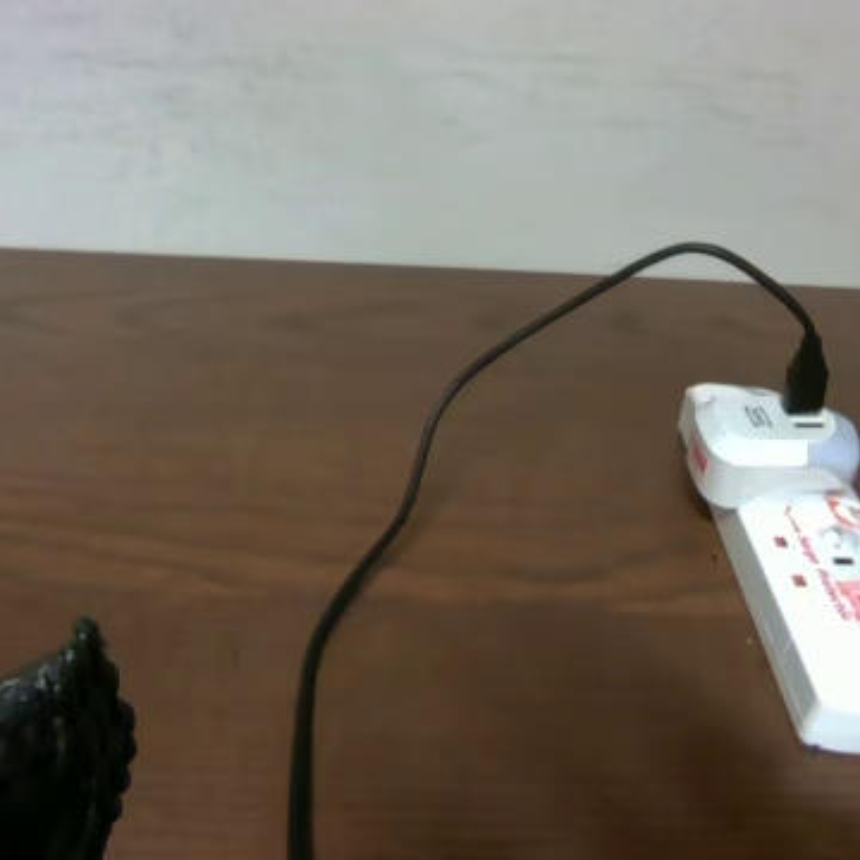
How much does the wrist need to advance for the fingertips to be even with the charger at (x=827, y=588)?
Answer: ~170 mm.
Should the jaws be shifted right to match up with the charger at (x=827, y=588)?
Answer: Yep.
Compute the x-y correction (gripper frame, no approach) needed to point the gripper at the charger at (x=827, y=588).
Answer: Right: 127 mm, then down: 106 mm.
